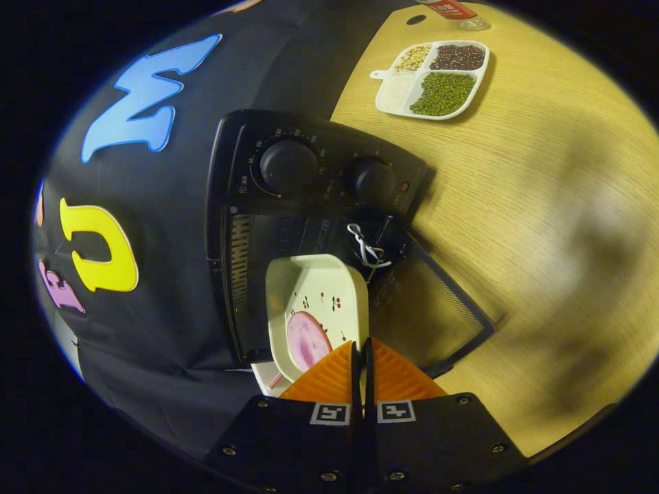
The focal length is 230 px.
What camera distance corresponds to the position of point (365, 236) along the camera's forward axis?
19.8 cm

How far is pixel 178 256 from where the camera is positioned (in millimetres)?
457

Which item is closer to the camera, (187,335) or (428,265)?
(428,265)

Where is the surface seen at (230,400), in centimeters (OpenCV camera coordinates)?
(-50.5, 80.5, 71.4)

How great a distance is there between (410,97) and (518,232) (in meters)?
0.211

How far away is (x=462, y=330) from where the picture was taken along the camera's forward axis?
0.399 feet

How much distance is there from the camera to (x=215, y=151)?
0.356 feet

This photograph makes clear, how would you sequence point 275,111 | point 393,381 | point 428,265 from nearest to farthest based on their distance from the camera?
point 393,381 < point 275,111 < point 428,265

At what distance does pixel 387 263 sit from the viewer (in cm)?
17.7

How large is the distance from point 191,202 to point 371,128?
39.0cm

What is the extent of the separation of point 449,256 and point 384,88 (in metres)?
0.274

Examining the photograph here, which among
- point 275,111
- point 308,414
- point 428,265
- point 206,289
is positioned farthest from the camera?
point 206,289

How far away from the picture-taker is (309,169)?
5.00 inches

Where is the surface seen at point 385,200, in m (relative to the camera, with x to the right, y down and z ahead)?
(0.045, -0.044, 0.171)

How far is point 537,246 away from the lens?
0.105m

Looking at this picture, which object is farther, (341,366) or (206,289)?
(206,289)

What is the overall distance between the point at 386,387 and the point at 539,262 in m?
0.142

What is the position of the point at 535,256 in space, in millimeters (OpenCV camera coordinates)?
(148, 7, 106)

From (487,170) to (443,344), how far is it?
0.168 metres

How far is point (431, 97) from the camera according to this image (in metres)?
0.166

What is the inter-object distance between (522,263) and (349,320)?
0.140m

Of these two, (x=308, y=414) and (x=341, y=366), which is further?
(x=341, y=366)

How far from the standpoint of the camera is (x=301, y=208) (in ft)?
0.521
